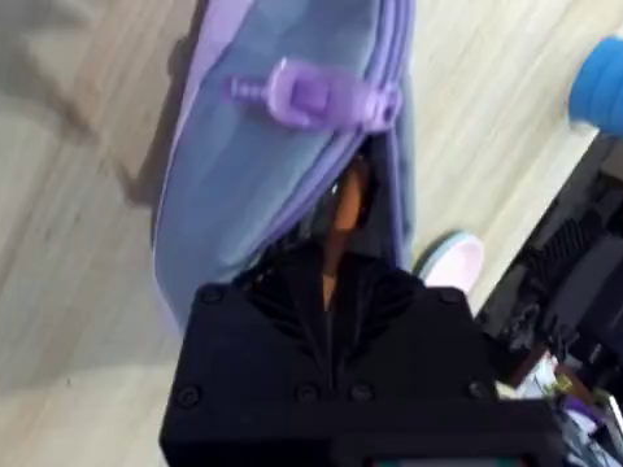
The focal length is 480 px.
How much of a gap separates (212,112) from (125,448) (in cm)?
22.8

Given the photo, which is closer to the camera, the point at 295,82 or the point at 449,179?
the point at 295,82

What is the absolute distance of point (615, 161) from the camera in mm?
2891

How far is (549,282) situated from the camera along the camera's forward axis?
2016 millimetres

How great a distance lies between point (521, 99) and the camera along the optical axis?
359mm

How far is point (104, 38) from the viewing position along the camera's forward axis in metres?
0.18

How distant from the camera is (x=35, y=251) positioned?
0.21 meters

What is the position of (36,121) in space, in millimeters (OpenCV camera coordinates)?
(-103, -43, 182)

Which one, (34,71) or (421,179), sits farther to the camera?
(421,179)

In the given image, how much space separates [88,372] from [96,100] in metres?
0.15

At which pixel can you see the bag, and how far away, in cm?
[284,169], 15.9 cm

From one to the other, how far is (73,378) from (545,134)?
15.78 inches

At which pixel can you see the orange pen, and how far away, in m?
[347, 218], 0.189 m

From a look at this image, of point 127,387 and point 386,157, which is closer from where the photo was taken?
point 386,157

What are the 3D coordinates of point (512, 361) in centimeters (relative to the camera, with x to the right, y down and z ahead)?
(52.0, 33.2, 121.7)

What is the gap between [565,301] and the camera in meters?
2.02

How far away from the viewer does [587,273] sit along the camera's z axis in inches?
78.44

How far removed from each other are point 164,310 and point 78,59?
0.448ft

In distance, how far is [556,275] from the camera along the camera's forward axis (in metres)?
2.00
